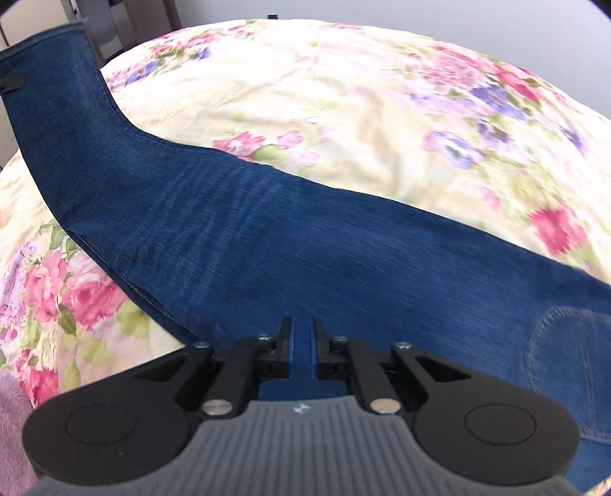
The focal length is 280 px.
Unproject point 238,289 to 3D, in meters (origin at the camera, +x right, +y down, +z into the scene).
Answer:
(-0.056, 0.029, 0.242)

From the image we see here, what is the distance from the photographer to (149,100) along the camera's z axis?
0.43 meters

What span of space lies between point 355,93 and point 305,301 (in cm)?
32.9

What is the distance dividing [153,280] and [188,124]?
0.26m

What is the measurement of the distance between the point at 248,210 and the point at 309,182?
0.07 meters

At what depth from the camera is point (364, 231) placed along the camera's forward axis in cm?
25.8

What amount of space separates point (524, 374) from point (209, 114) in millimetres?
507

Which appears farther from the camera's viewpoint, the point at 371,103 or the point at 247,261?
the point at 371,103

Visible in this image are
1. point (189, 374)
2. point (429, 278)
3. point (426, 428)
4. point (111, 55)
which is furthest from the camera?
point (111, 55)

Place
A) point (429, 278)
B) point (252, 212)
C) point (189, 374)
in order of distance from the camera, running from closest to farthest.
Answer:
point (189, 374), point (429, 278), point (252, 212)

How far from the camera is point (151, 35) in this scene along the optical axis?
1.57 m

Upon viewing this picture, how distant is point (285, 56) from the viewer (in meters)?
0.47

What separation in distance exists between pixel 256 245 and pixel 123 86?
633 mm

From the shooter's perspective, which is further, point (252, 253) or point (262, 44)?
point (262, 44)

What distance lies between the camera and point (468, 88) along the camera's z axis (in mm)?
376

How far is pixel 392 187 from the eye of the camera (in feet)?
0.94

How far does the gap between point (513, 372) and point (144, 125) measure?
0.59 meters

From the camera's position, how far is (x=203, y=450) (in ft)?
0.14

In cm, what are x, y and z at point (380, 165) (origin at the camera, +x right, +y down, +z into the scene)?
(8.7, -10.3, 30.1)

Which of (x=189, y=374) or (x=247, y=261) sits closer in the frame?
(x=189, y=374)

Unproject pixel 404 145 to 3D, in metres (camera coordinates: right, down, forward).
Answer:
(0.123, -0.135, 0.310)

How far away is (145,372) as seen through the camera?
0.225ft

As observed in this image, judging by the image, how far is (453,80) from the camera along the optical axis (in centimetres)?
39.1
